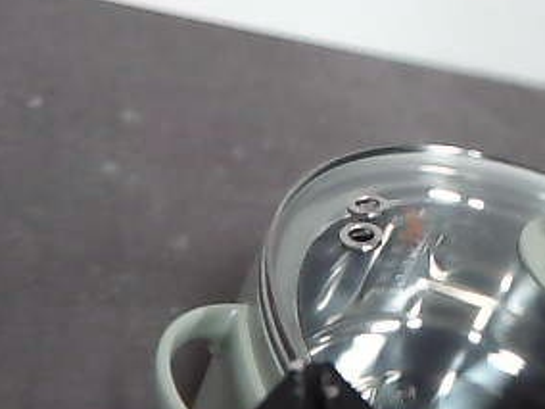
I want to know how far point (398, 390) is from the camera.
0.426 m

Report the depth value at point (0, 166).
0.545 m

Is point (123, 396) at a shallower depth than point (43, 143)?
yes

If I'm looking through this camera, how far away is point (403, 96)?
0.777 m

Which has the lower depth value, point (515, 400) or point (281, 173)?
point (515, 400)

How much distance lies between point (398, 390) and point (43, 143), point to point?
0.292 m

